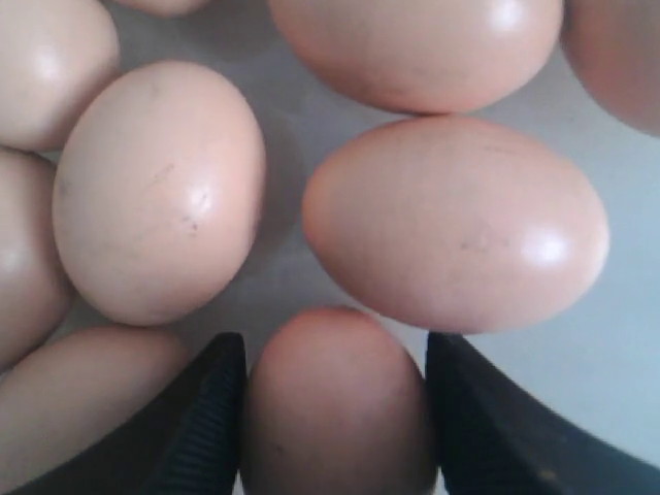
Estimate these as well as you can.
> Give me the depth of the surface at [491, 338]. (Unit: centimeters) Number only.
13.6
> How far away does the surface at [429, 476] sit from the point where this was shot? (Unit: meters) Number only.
0.097
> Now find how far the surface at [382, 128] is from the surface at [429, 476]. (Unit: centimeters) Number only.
6.7
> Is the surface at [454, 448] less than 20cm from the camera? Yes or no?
yes
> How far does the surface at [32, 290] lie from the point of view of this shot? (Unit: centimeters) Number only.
11.1
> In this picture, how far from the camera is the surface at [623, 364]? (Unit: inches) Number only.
5.2
